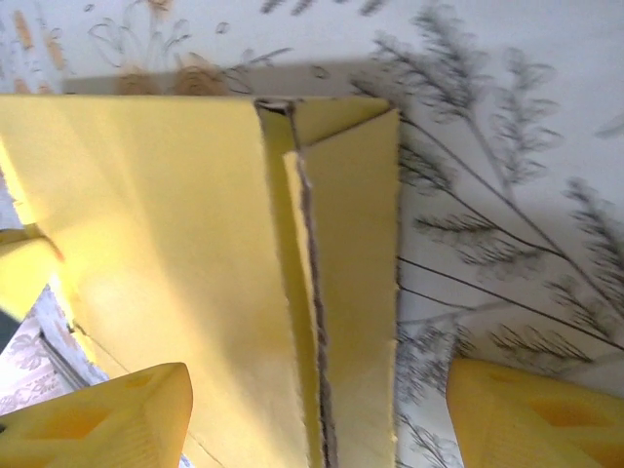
<question>Of the spot at pixel (x=556, y=242) and the spot at pixel (x=417, y=454), is the latter farther from the camera?</question>
<answer>yes</answer>
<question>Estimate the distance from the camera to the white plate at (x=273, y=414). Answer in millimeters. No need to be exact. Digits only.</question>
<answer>no white plate in this image</answer>
<question>At which pixel can you see the box, and how far away, in millimeters?</question>
<answer>(x=146, y=214), 115 mm</answer>
